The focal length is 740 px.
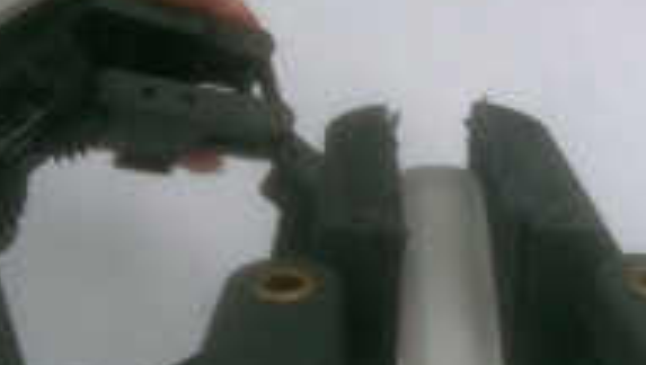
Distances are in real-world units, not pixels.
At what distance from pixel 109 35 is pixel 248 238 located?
0.150 m

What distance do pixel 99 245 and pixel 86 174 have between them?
46mm

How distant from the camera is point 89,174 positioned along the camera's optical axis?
35.8 centimetres

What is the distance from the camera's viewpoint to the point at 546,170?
87mm

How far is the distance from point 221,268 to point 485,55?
184mm

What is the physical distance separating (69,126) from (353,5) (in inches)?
11.07

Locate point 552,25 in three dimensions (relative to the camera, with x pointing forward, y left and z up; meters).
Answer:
(0.404, -0.130, 0.089)

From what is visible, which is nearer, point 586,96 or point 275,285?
point 275,285

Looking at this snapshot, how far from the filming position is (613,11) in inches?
16.02

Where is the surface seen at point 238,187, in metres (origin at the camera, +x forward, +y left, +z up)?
(0.343, 0.038, -0.002)

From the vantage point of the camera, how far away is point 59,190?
35.2 cm

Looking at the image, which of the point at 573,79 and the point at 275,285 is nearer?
the point at 275,285

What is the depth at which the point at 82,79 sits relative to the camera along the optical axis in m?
0.176

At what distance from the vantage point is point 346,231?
0.078 meters

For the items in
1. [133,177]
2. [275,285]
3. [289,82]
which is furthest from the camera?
[289,82]

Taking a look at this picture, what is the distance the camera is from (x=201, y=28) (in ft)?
0.636

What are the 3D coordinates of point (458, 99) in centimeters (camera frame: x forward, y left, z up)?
(37.0, -6.9, 4.2)

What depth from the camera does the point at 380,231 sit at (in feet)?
0.255

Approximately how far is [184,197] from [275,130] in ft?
0.521

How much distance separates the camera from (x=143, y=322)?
0.299 metres

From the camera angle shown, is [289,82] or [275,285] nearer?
[275,285]

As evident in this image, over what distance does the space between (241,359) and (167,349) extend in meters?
0.236

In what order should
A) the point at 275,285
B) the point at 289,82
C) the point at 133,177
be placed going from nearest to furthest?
1. the point at 275,285
2. the point at 133,177
3. the point at 289,82
